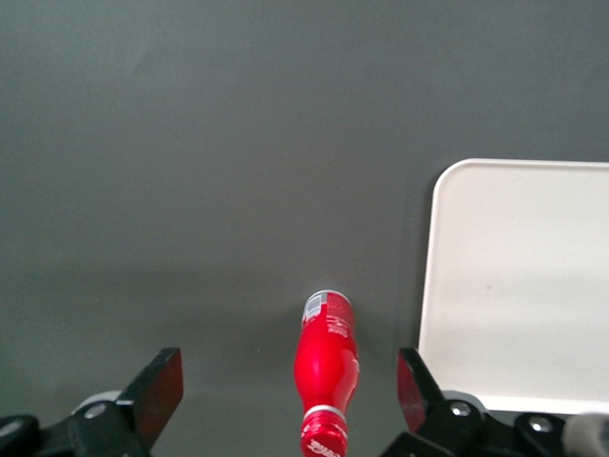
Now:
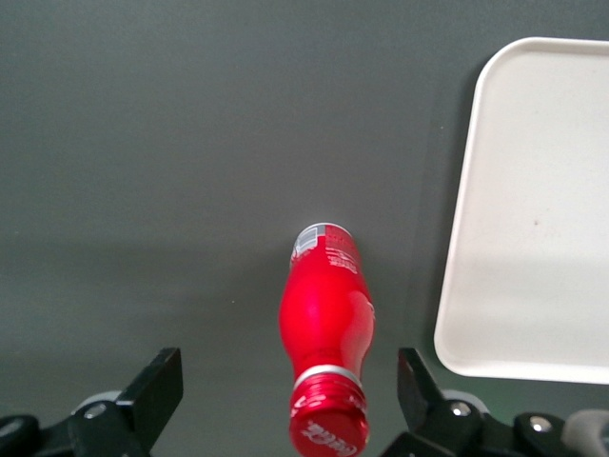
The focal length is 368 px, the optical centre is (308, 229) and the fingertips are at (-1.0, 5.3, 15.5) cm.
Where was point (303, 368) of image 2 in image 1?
[309, 406]
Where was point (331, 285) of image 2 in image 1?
[328, 347]
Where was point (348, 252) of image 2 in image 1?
[343, 318]
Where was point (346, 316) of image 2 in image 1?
[338, 370]
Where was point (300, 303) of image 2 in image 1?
[308, 359]
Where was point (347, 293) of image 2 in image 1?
[340, 352]
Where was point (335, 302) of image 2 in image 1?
[330, 360]
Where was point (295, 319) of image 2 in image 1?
[303, 373]
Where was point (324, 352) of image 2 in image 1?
[322, 396]
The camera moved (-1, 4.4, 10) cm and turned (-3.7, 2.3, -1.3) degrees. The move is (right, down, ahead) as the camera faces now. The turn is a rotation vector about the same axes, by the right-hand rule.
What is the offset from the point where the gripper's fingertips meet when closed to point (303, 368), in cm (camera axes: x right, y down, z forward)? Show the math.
In image 1: (309, 406)
Lens distortion: small, but there's too little parallax to triangulate reliably
Depth ≈ 14.6 cm
Right of the camera = (x - centre x) × depth / focal length = (303 - 308) × 14.6 / 368 = -0.2 cm
Down from the camera = (y - centre y) × depth / focal length = (368 - 229) × 14.6 / 368 = 5.5 cm
From the fingertips = (right, down, depth) - fingertips = (-0.2, 5.5, 14.6) - (-1.0, 5.3, 15.5) = (0.8, 0.2, -0.9) cm
Between the fingers? yes
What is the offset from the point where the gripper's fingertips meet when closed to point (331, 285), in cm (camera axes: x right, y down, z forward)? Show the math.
In image 1: (328, 347)
Lens distortion: small
Without the rotation = (328, 347) rotated by (3.7, -2.3, 1.3) degrees = (311, 321)
Parallax in y = 321 - 285 = 36 px
Pixels from centre = 321 - 229 = 92 px
Depth = (focal length × move down - pixels from centre × move ahead) / parallax = (368 × 4.4 - 92 × 10) / 36 = (1619.2 - 920) / 36 = 699.2 / 36 = 19.4 cm
Right of the camera = (x - centre x) × depth / focal length = (331 - 308) × 19.4 / 368 = 1.2 cm
Down from the camera = (y - centre y) × depth / focal length = (285 - 229) × 19.4 / 368 = 3.0 cm
From the fingertips = (right, down, depth) - fingertips = (1.2, 3.0, 19.4) - (-1.0, 5.3, 15.5) = (2.2, -2.3, 3.9) cm
Between the fingers? no
